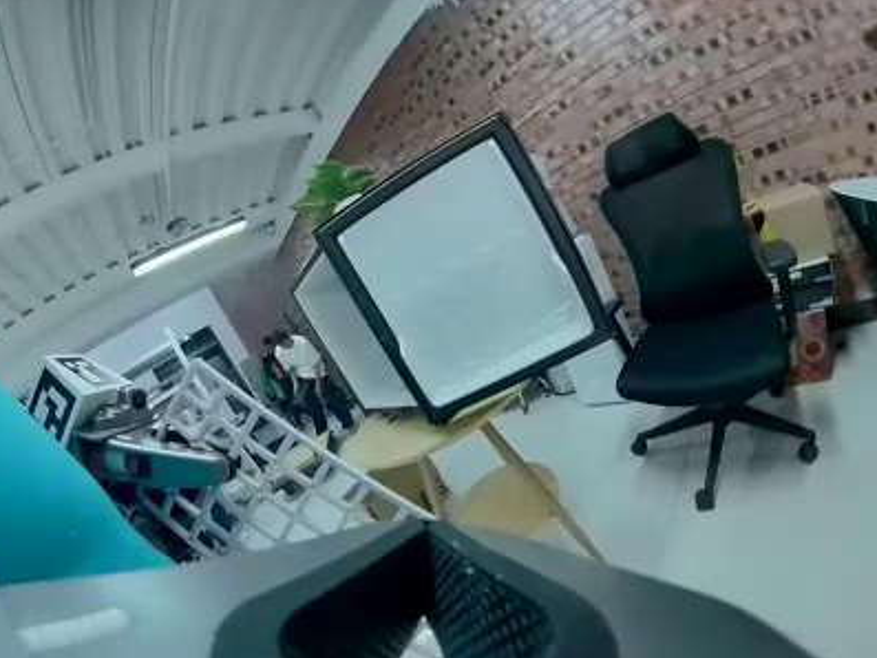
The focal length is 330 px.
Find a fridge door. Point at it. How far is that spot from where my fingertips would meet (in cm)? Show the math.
Where the fingertips would meet: at (409, 512), depth ≈ 10.7 cm
Fridge door: at (471, 272), depth ≈ 56.4 cm
Ahead = object depth − fingertip depth = 56.4 − 10.7 = 45.7 cm
Right of the fingertips ≈ 7.8 cm
Down from the fingertips ≈ -19.5 cm
Distance = √(ahead² + right² + down²) = √(45.7² + 7.8² + (-19.5)²) = 50.3 cm
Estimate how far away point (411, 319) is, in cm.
62.0
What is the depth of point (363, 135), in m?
2.242
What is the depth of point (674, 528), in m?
0.811
